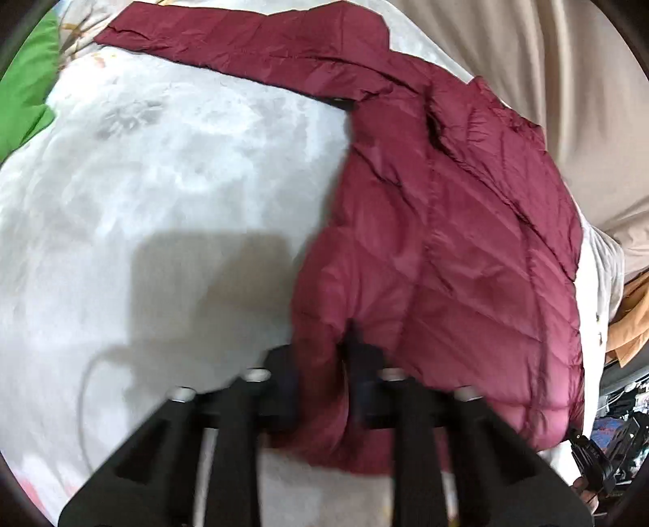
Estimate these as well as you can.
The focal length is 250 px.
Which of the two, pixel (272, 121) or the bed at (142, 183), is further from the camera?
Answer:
Pixel (272, 121)
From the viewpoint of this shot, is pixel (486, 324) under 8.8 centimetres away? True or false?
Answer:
False
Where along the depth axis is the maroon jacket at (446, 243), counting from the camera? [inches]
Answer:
About 6.5 inches
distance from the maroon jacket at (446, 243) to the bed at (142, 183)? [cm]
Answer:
About 21.7 centimetres
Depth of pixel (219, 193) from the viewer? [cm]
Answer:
About 14.2 centimetres
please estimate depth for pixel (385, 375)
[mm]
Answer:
About 79 millimetres
